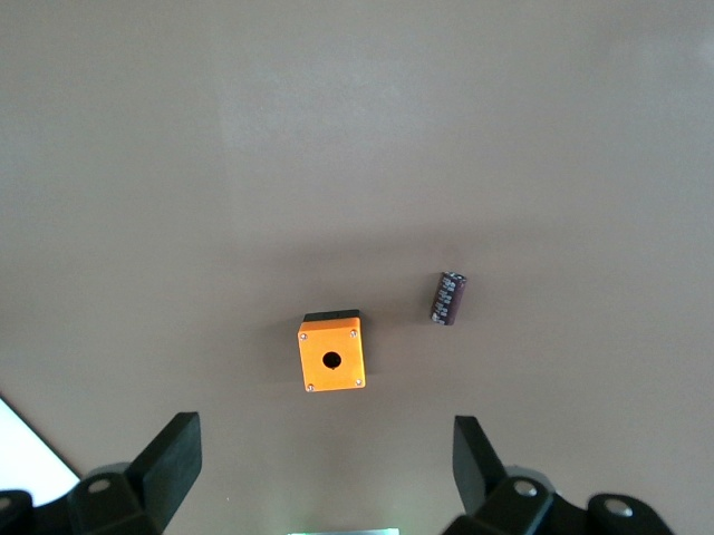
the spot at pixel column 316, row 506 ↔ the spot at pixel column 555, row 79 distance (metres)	0.651
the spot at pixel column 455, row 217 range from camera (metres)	0.526
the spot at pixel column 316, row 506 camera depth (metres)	0.632
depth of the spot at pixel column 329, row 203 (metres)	0.522
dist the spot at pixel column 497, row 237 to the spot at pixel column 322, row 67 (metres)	0.287
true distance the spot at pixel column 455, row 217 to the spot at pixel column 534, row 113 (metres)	0.149
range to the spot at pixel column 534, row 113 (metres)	0.495
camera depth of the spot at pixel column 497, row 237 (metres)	0.531
